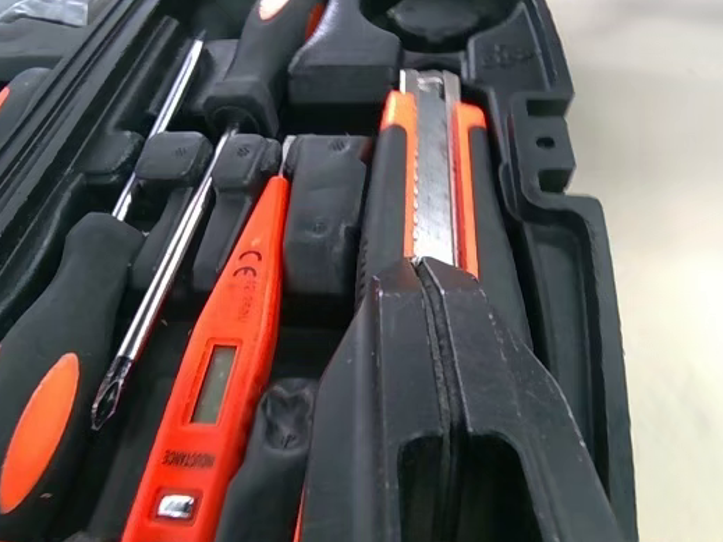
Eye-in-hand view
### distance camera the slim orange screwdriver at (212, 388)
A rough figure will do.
The slim orange screwdriver at (212, 388) sits about 11 cm away.

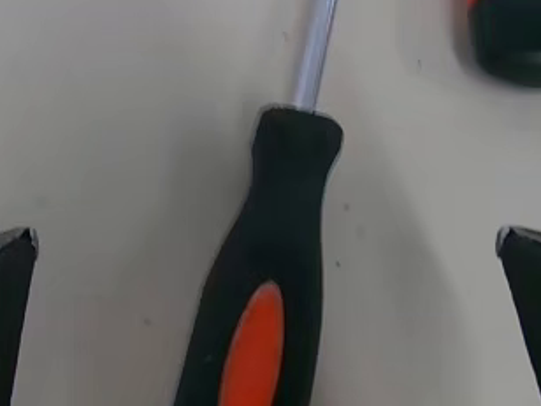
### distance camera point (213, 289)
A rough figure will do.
Point (213, 289) sits about 14 cm away.

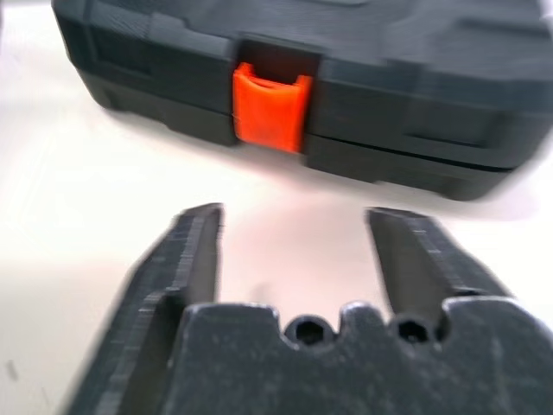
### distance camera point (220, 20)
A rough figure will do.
Point (220, 20) sits about 14 cm away.

